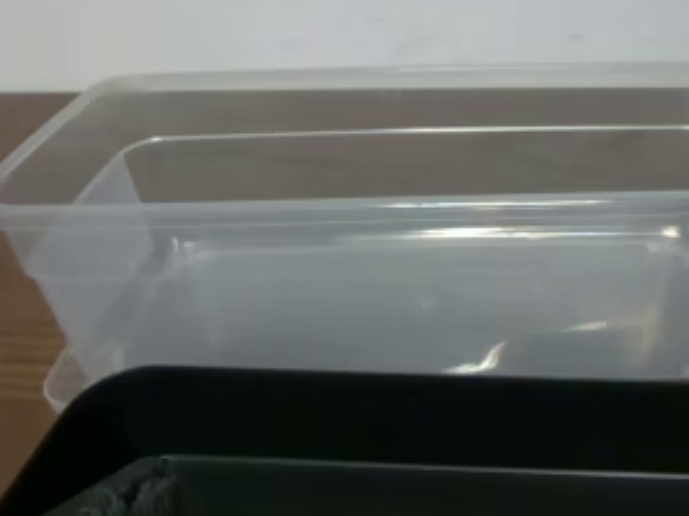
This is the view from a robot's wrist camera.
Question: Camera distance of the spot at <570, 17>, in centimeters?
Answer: 53.4 cm

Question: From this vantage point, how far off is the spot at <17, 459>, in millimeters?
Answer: 334 mm

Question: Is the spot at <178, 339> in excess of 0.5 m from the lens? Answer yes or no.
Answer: No

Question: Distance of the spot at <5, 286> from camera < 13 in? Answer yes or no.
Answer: No

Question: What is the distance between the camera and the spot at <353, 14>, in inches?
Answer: 22.6 in

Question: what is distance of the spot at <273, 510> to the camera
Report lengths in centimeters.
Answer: 28.7 cm

